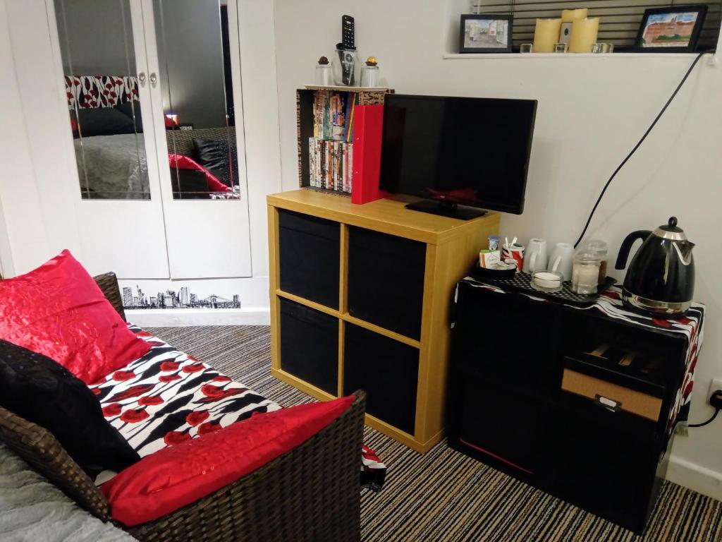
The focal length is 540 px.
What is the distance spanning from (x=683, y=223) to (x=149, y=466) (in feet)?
5.77

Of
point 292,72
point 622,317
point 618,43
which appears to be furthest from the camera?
point 292,72

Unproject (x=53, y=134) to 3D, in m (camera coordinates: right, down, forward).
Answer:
(-1.64, -0.73, 2.88)

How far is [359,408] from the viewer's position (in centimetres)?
130

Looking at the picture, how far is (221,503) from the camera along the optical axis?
3.42 ft

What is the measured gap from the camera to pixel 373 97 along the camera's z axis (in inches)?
90.5

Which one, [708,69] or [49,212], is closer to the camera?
[708,69]

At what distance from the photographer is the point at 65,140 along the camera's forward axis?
9.52 feet

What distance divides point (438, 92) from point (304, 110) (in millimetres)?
618

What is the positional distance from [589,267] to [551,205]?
35 centimetres

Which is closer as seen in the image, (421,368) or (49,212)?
(421,368)

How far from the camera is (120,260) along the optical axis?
3.11m

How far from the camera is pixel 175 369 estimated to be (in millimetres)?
1859

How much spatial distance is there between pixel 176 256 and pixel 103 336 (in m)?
1.35

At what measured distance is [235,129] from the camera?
2.93 meters

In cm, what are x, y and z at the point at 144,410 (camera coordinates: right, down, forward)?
(-65, 42, 164)

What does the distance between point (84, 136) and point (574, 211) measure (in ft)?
8.20

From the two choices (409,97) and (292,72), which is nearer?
(409,97)

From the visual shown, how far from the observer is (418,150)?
2158 mm

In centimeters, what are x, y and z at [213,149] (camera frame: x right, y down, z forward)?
(-81, -66, 296)

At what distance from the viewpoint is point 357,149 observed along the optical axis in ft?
7.20

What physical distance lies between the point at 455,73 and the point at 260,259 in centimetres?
155

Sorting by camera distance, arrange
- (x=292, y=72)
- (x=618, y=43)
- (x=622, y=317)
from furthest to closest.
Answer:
(x=292, y=72), (x=618, y=43), (x=622, y=317)
